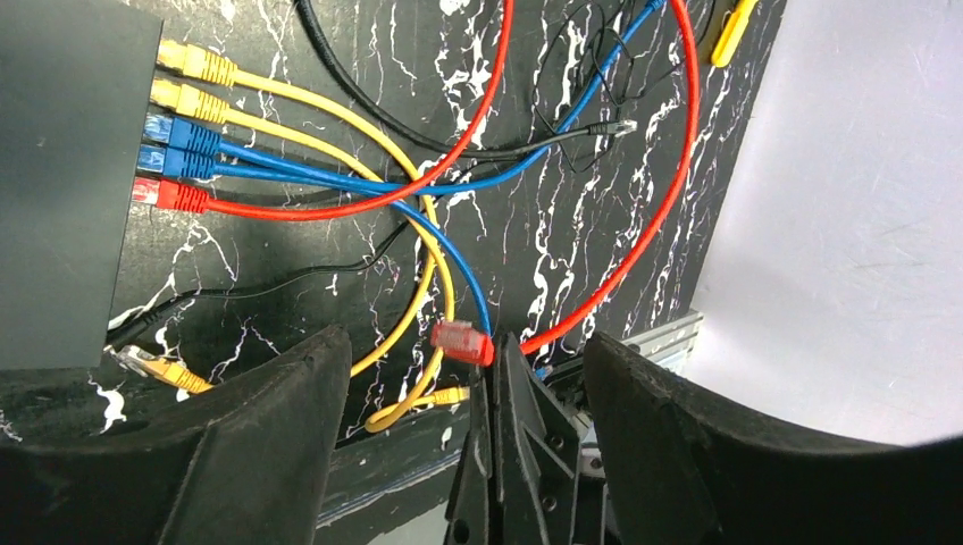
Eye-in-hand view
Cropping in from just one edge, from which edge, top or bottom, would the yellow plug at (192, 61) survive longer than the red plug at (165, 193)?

bottom

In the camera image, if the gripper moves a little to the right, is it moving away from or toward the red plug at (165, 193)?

away from

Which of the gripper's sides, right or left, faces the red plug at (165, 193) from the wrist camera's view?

left

